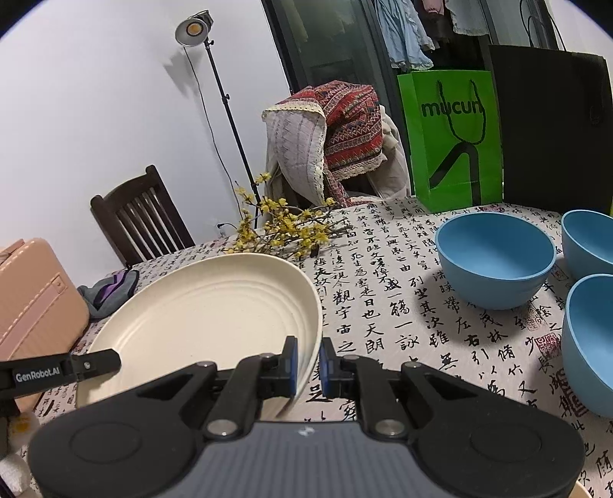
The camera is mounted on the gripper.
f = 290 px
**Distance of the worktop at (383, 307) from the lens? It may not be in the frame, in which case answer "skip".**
34cm.

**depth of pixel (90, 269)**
69cm.

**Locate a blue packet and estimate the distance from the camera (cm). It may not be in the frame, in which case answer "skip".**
skip

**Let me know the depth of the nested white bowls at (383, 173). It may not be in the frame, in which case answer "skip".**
skip

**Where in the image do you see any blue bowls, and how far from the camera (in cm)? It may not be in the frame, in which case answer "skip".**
(494, 256), 33cm

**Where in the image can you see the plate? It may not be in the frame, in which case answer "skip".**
(207, 318)

